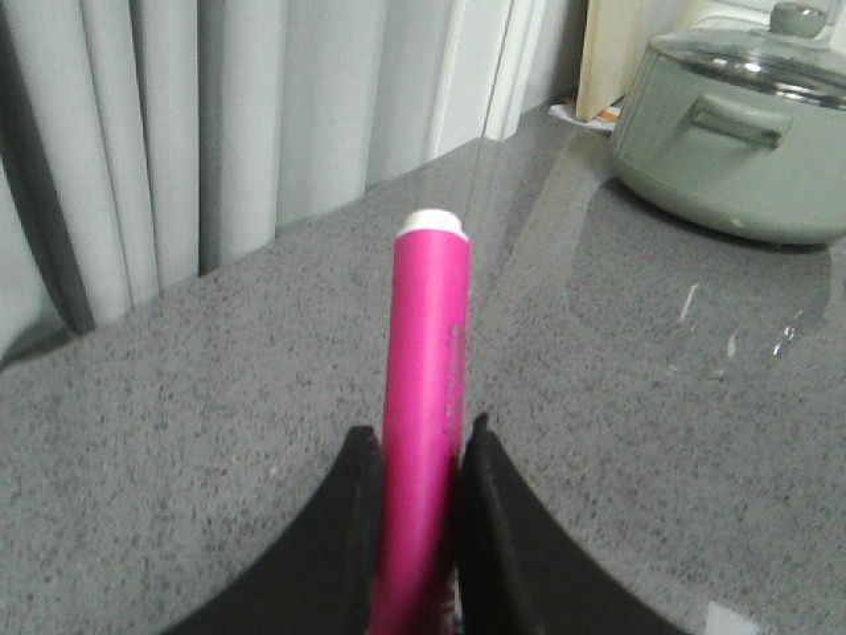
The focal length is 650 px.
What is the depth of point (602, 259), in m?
0.501
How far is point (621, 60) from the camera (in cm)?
88.8
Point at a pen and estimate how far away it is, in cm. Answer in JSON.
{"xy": [426, 384], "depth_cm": 11.2}
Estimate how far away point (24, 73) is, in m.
0.293
